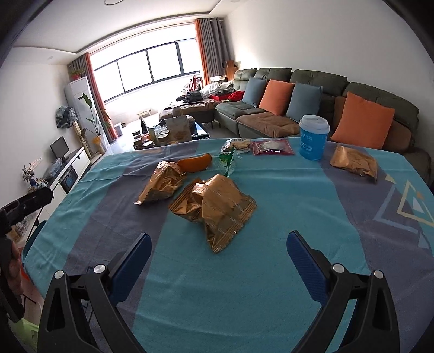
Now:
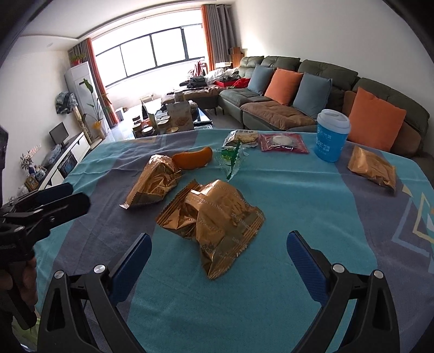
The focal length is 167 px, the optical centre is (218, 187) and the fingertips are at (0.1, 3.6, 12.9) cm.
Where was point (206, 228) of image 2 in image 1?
[209, 208]
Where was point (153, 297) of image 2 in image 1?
[165, 272]
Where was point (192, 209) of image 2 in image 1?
[198, 196]
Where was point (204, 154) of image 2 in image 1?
[204, 159]
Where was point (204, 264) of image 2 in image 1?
[209, 238]
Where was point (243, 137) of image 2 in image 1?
[237, 144]
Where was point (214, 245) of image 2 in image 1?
[216, 222]
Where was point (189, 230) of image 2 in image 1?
[195, 214]
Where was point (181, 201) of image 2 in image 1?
[188, 193]
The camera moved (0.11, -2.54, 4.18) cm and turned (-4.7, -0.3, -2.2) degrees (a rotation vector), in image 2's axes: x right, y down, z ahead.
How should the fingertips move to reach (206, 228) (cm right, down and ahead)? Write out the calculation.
Match in image 1: (209, 208)
Lens distortion: small
Without the rotation = (209, 208) rotated by (4.7, 0.3, 2.2) degrees = (209, 194)
Disparity in y = 194 - 228 = -34 px
Pixels from centre = 194 - 187 = 7 px
Depth = (focal length * move down - pixels from centre * move ahead) / disparity = (167 * (-2.54) - 7 * 4.18) / (-34) = (-424.18 - 29.26) / (-34) = -453.44 / (-34) = 13.3 cm
Right of the camera = (x - centre x) * depth / focal length = (206 - 218) * 13.3 / 167 = -1.0 cm
Down from the camera = (y - centre y) * depth / focal length = (228 - 187) * 13.3 / 167 = 3.3 cm
Offset = (right, down, depth) - fingertips = (-1.0, 3.3, 13.3) - (0.1, 3.6, 12.9) = (-1.1, -0.3, 0.4) cm
Would the fingertips close on that exact spot? yes
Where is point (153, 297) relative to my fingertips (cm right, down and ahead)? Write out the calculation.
Match in image 1: (165, 272)
Lens distortion: too large to triangulate
Depth by eye: about 11.9 cm
Right of the camera: about -5.9 cm
Down from the camera: about 9.9 cm
Offset = (right, down, depth) - fingertips = (-5.9, 9.9, 11.9) - (0.1, 3.6, 12.9) = (-6.0, 6.3, -1.0) cm
Would the fingertips close on that exact spot? no
